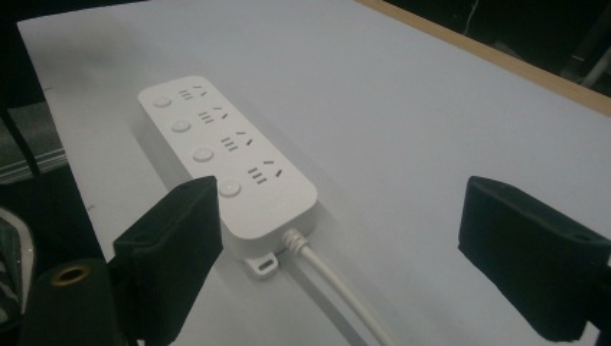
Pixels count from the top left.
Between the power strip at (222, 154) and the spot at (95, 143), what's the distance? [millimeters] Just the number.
139

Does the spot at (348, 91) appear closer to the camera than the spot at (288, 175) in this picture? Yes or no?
No.

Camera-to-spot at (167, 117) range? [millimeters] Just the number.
272

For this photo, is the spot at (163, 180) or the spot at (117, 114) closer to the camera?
spot at (163, 180)

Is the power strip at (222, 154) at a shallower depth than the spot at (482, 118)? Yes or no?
Yes.

